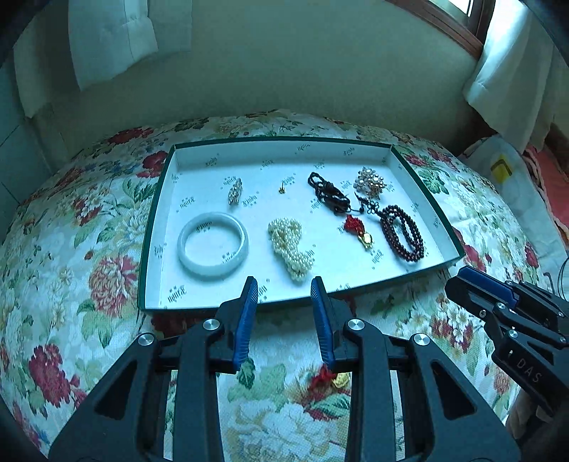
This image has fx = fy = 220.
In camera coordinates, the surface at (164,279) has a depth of 176mm.
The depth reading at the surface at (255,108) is 449mm.
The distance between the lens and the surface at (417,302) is 191mm.
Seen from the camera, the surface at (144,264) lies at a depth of 151mm.
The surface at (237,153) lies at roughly 274mm from the camera.
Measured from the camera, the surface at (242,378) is 139mm away.
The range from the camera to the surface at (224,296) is 176mm.
